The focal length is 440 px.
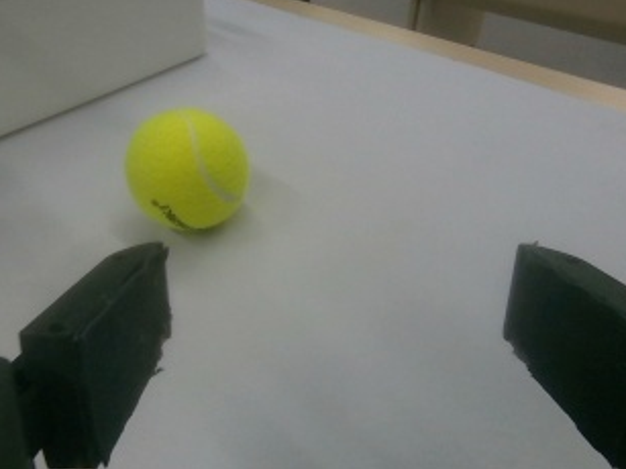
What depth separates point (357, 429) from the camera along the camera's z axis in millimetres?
183

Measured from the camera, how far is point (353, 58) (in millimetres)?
442

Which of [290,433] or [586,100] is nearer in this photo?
[290,433]

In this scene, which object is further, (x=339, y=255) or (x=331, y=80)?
(x=331, y=80)

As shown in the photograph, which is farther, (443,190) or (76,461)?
(443,190)

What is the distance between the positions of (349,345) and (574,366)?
137mm

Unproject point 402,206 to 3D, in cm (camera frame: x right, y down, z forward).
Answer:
(5.6, -1.7, 28.2)

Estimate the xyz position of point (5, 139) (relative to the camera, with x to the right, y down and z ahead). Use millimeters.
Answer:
(-233, -72, 325)

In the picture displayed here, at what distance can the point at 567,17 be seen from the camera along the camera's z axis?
138.6cm

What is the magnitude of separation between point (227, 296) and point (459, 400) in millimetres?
120

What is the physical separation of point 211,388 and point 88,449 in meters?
0.14

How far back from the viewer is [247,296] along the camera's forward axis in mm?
229

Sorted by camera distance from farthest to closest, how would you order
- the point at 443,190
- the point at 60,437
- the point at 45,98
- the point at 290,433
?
the point at 45,98 → the point at 443,190 → the point at 290,433 → the point at 60,437

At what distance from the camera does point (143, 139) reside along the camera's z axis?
8.77 inches

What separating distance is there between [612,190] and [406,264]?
0.16 m

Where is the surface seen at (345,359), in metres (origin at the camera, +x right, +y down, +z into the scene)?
(0.015, 0.058, 0.205)

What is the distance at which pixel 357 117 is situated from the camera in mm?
358

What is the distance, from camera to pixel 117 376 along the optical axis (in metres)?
0.07

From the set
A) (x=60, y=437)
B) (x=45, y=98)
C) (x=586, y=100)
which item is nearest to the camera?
(x=60, y=437)

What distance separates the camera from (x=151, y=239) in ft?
0.84

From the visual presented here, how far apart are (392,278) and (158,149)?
0.14m

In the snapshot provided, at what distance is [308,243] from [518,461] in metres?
0.14

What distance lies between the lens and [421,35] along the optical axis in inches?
21.43
